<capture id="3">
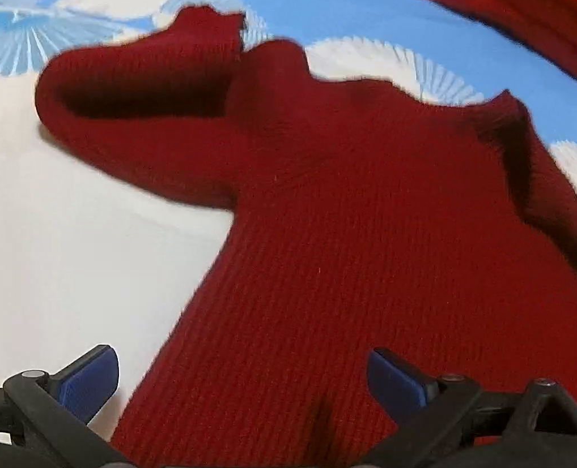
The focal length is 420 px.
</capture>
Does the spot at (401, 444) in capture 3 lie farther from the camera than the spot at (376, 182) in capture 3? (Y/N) N
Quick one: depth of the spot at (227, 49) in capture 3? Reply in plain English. Somewhere near 27.6 cm.
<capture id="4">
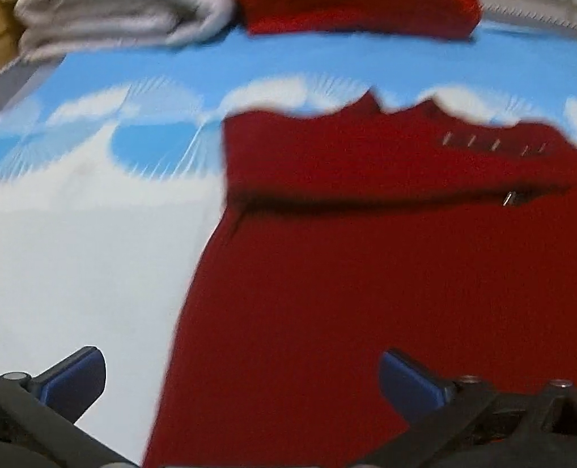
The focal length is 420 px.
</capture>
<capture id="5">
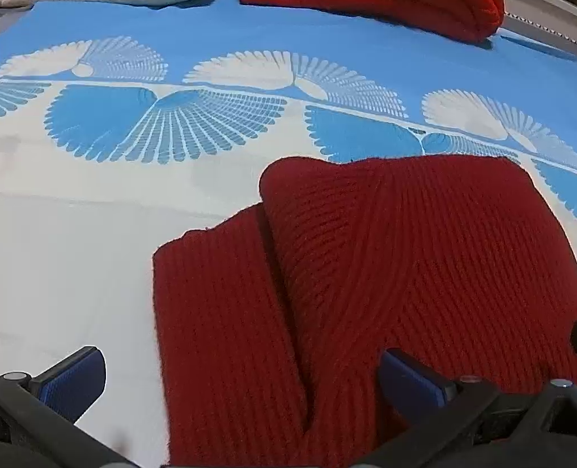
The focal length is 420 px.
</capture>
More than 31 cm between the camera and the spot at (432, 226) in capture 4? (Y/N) Y
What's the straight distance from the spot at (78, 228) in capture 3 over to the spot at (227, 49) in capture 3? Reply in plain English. 15.9 cm or so.
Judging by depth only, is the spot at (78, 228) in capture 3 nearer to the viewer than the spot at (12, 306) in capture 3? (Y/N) N
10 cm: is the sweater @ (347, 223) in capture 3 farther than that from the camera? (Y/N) Y
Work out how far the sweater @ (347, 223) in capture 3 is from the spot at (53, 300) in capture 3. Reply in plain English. roughly 17.1 cm
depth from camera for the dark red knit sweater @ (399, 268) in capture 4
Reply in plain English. I'd say 35.4 cm.
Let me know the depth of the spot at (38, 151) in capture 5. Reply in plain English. That's 35.9 cm.
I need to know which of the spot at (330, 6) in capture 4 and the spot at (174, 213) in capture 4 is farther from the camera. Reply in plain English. The spot at (330, 6) in capture 4, it's more distant.
